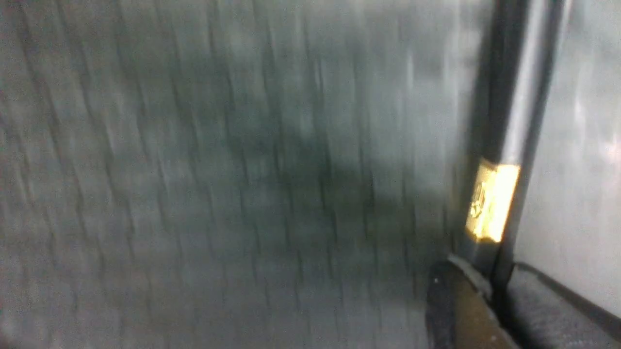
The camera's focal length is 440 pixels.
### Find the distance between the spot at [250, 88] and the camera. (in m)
Roughly 0.107 meters

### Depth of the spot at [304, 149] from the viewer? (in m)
Roughly 0.113 meters

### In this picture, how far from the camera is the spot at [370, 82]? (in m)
Roughly 0.108 meters

